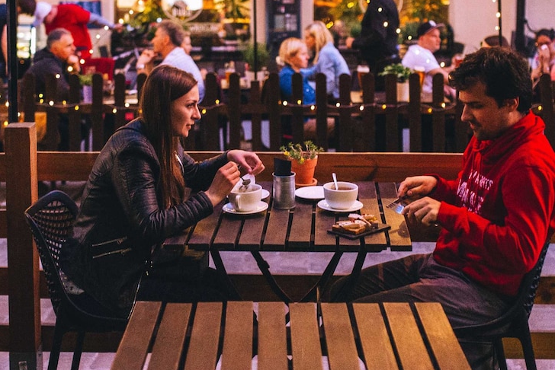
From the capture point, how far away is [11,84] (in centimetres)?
278

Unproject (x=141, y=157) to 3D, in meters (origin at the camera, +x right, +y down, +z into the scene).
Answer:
(-0.42, -0.09, 2.36)

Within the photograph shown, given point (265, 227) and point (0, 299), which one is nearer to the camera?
point (265, 227)

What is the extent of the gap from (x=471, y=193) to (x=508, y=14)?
1068 centimetres

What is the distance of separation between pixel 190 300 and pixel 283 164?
0.55 m

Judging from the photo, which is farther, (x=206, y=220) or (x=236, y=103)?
(x=236, y=103)

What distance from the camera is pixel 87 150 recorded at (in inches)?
270

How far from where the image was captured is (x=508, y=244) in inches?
81.8

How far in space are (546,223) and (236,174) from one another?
37.4 inches

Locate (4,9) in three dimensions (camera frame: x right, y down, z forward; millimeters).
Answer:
(-2422, -1558, 6803)

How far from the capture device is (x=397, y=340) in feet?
5.45

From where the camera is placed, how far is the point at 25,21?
38.6 ft

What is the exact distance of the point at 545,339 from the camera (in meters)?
2.83

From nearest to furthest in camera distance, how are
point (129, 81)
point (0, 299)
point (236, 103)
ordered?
1. point (0, 299)
2. point (236, 103)
3. point (129, 81)

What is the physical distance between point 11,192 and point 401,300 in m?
1.46

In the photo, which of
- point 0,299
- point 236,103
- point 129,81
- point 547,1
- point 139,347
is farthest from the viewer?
point 547,1

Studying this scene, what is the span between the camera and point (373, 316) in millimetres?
1784

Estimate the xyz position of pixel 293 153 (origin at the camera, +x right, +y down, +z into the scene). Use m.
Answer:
(0.06, -0.12, 2.81)

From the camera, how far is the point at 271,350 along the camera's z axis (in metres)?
1.62

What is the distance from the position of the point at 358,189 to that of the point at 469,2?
997 centimetres

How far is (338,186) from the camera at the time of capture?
2639 millimetres

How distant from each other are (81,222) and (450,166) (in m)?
1.40

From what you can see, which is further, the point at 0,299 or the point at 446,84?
the point at 446,84
